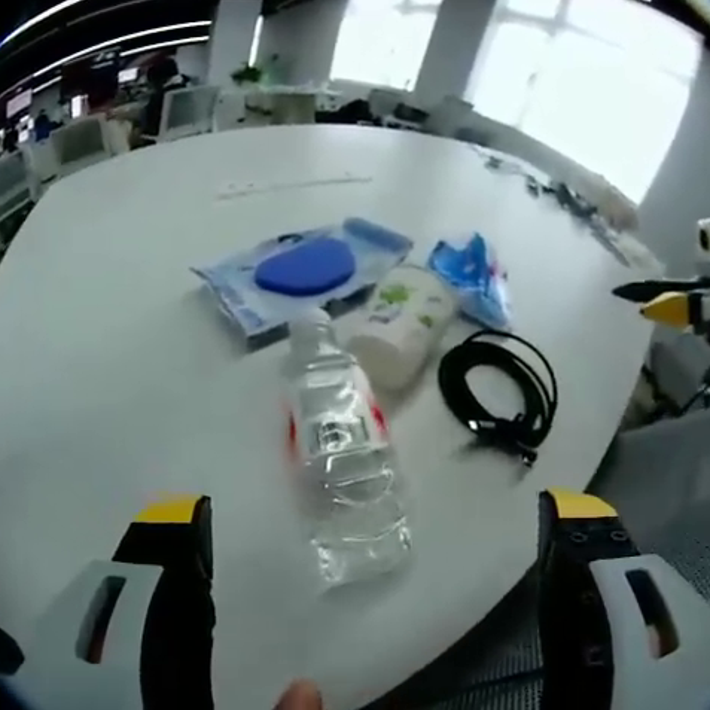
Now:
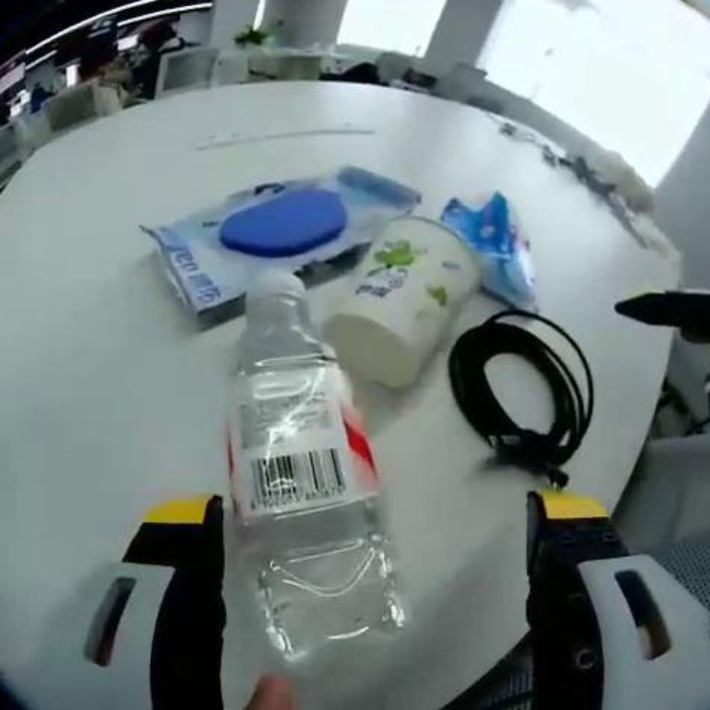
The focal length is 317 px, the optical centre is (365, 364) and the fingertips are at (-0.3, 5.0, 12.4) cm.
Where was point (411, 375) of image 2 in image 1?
[408, 379]
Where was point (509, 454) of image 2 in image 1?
[488, 437]
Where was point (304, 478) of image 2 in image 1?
[345, 438]
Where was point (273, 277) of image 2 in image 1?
[307, 311]
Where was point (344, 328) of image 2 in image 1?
[361, 345]
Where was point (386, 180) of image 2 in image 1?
[384, 229]
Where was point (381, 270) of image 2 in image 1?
[385, 305]
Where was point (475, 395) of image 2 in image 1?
[458, 395]
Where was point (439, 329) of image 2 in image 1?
[428, 345]
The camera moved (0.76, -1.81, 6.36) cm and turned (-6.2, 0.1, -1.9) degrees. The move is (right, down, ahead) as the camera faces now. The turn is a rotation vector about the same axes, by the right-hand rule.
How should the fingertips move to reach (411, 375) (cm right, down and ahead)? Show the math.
Same point in image 1: (408, 379)
Lens distortion: small
Corrected for the turn = (408, 379) rotated by (6.2, -0.1, 1.9) degrees = (408, 346)
Disparity in y = 346 − 375 = -29 px
Pixels from centre = 346 − 364 = -18 px
Depth = (focal length × move down − pixels from centre × move ahead) / disparity = (317 × (-1.81) − (-18) × 6.36) / (-29) = (-573.77 − (-114.48)) / (-29) = -459.29 / (-29) = 15.8 cm
Right of the camera = (x − centre x) × depth / focal length = (411 − 365) × 15.8 / 317 = 2.3 cm
Down from the camera = (y − centre y) × depth / focal length = (375 − 364) × 15.8 / 317 = 0.5 cm
From the fingertips = (right, down, depth) − fingertips = (2.3, 0.5, 15.8) − (-0.3, 5.0, 12.4) = (2.6, -4.5, 3.4) cm
Between the fingers? no
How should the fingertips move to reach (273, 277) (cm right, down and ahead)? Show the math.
Same point in image 1: (307, 311)
Lens distortion: too large to triangulate
Depth ≈ 14.9 cm
Right of the camera ≈ -4.6 cm
Down from the camera ≈ -4.3 cm
From the fingertips = (right, down, depth) − fingertips = (-4.6, -4.3, 14.9) − (-0.3, 5.0, 12.4) = (-4.3, -9.3, 2.5) cm
Between the fingers? no
